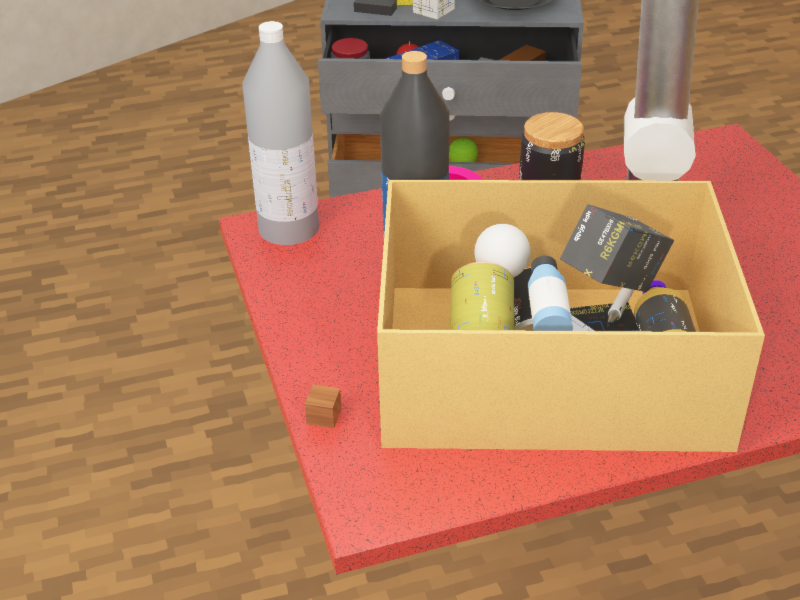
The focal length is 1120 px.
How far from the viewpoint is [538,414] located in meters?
1.236

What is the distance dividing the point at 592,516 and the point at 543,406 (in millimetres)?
1169

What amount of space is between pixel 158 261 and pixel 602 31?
2.002m

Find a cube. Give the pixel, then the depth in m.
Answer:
(323, 406), 1.282 m

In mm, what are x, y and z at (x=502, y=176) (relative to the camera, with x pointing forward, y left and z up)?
(1730, -158, 190)

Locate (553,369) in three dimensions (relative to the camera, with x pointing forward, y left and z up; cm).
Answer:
(119.5, -16.3, -7.4)

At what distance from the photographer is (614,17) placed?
13.978ft

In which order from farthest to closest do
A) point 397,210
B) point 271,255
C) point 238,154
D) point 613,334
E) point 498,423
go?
point 238,154 → point 271,255 → point 397,210 → point 498,423 → point 613,334

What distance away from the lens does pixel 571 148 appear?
5.096ft

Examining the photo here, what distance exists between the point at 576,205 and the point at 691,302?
208 millimetres

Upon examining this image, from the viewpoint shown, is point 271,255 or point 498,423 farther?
point 271,255

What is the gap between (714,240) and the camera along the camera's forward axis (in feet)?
4.431

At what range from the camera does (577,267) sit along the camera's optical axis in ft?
4.129

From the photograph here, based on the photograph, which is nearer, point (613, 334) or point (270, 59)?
point (613, 334)

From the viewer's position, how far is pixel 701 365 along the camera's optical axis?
1.185m

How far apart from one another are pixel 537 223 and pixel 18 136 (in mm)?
2626

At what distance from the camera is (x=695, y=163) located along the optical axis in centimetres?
175.1

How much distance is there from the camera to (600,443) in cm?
126.0
